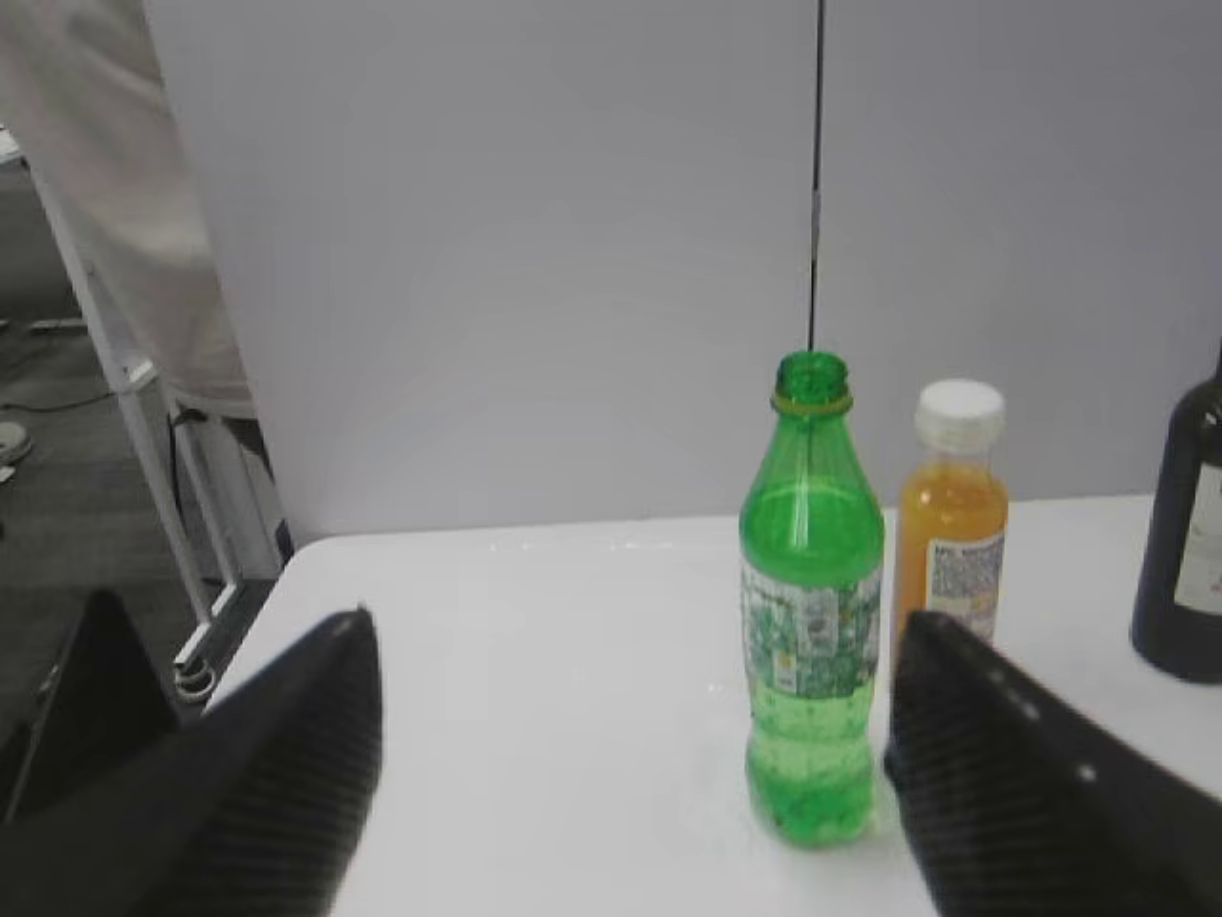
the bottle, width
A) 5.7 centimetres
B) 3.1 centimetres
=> A
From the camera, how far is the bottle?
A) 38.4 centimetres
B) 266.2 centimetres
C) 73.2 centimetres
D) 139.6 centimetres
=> A
